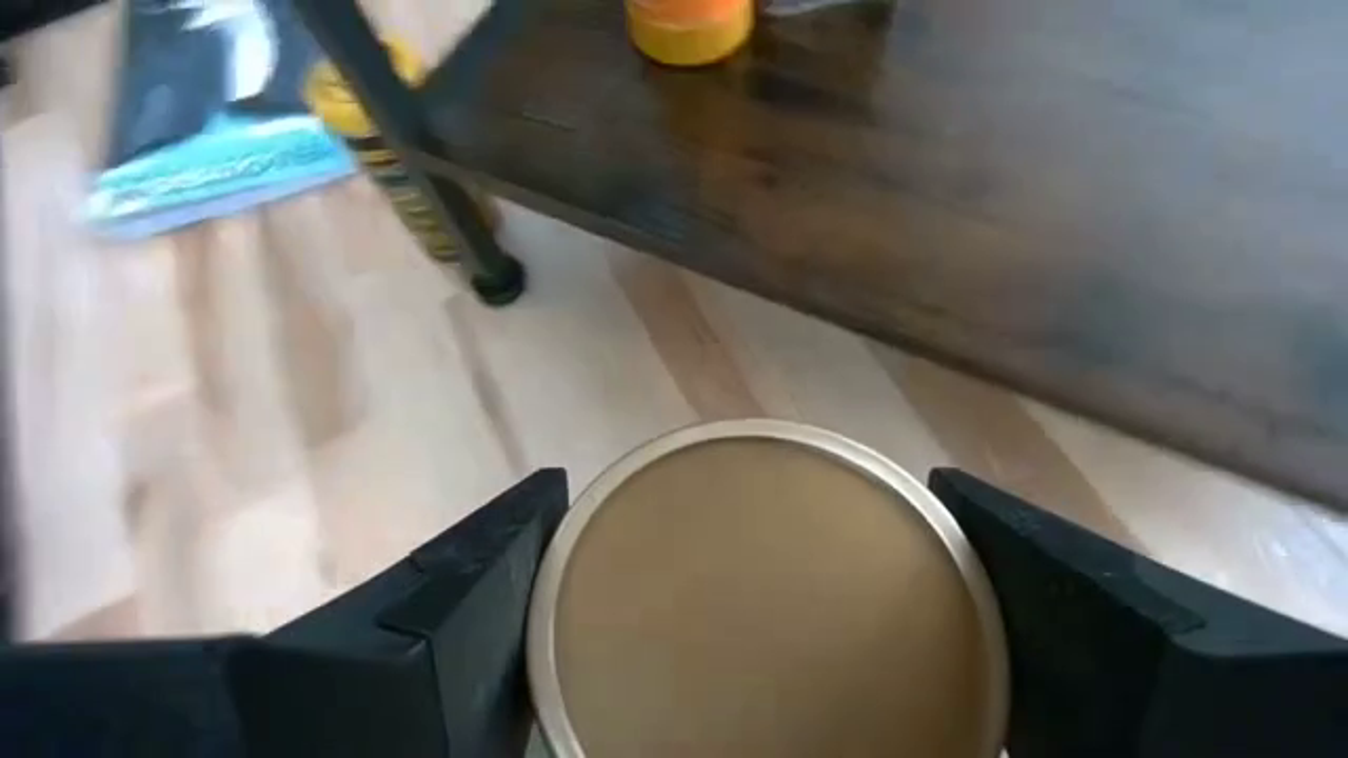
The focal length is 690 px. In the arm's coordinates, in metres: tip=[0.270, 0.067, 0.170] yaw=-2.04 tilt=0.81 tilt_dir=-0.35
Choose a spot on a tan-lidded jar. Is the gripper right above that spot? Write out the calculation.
Tan-lidded jar: at (763, 586)
Going straight down, the gripper lands at: (755, 499)
Offset right in the image ≈ 0.002 m
Offset up in the image ≈ -0.017 m
Image right, in the arm's axes = (cos(yaw), sin(yaw)) = (cos(-2.04), sin(-2.04)) = (-0.452, -0.892)
Image up, in the arm's axes = (-sin(yaw), cos(yaw)) = (0.892, -0.452)
Move = offset right × image right + offset up × image up = 0.002 × (-0.452, -0.892) + (-0.017) × (0.892, -0.452) = (-0.016, 0.006) m
Goal = tip + move = (0.270, 0.067) + (-0.016, 0.006) = (0.254, 0.073) m
Length of the move = √((-0.016)² + 0.006²) = 0.017 m
Lined up (within 0.02 m)? 0.017 < 0.02, so yes
